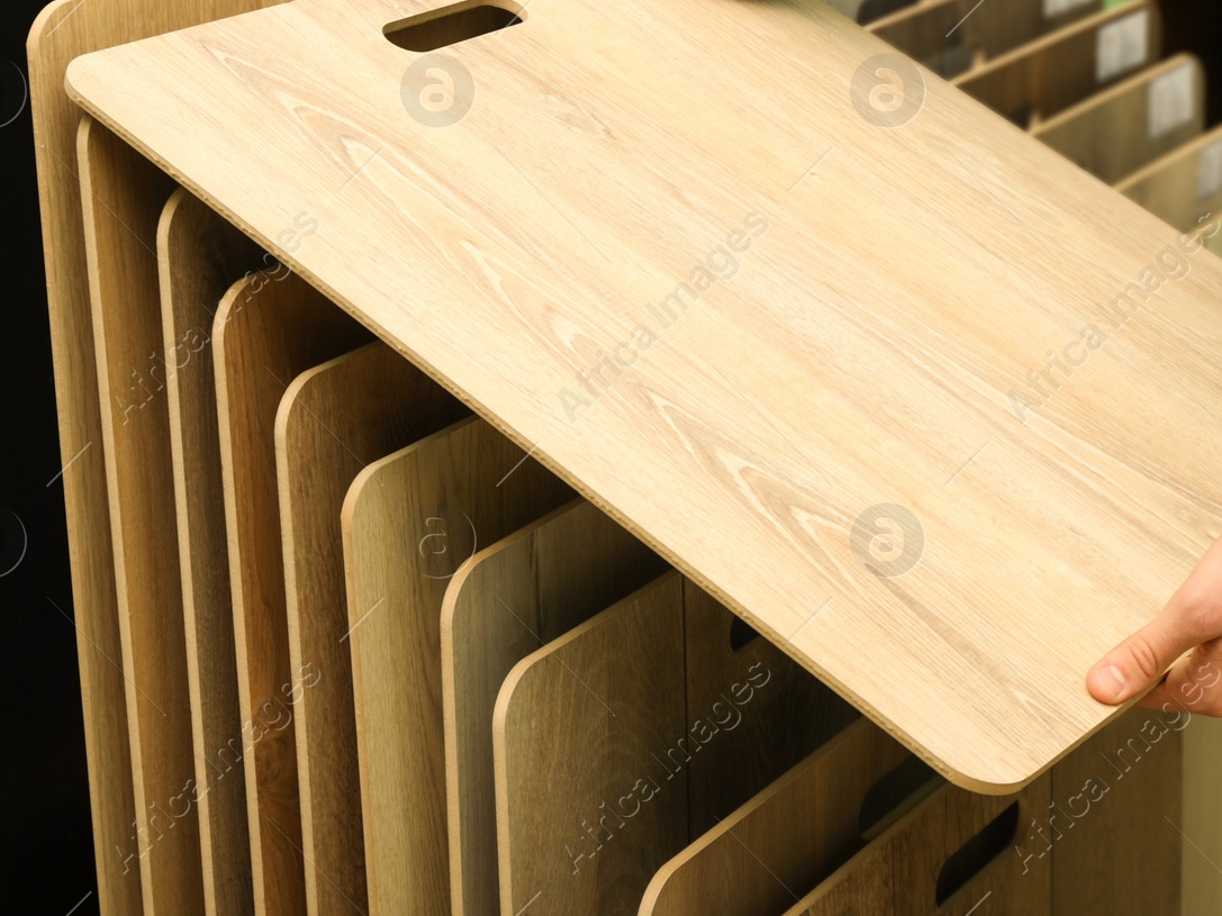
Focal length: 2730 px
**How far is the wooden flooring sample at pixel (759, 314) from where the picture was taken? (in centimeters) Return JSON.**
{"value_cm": 139.6}

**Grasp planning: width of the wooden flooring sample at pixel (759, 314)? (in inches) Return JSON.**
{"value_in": 19.7}

